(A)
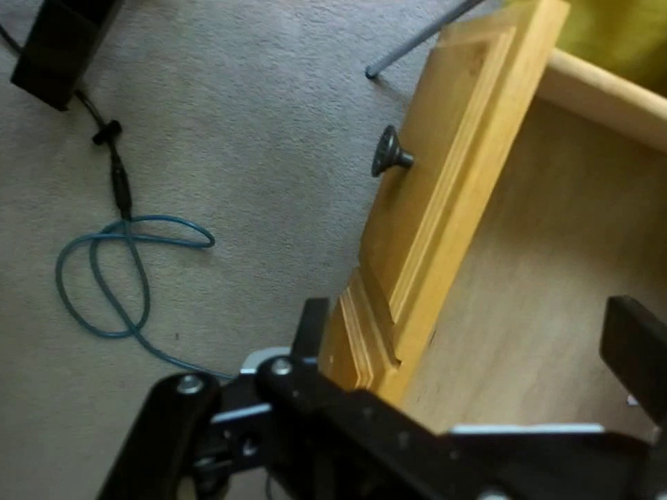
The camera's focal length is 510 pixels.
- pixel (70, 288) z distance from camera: 96.3 centimeters
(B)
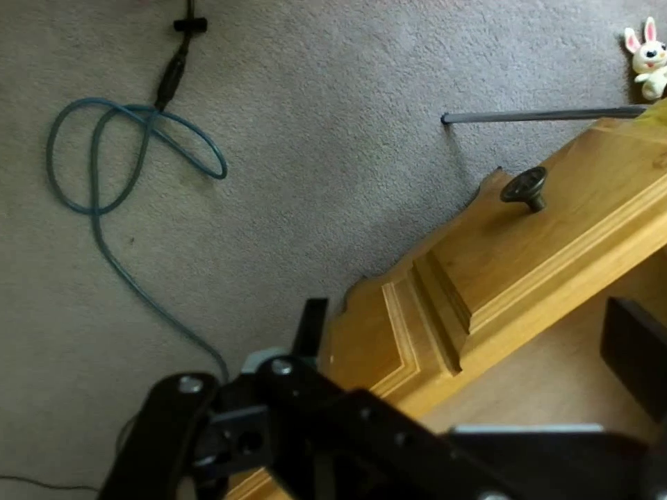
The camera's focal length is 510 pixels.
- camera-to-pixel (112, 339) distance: 103.1 centimeters
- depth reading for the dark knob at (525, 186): 28.9 centimeters
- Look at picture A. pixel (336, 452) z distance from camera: 9.1 centimeters
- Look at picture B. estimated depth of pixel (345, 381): 30.8 centimeters
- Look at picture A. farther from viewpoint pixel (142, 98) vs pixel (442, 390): pixel (142, 98)
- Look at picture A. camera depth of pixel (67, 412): 105.4 centimeters
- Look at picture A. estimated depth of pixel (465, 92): 24.1 centimeters
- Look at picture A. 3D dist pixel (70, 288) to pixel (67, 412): 27.4 centimeters
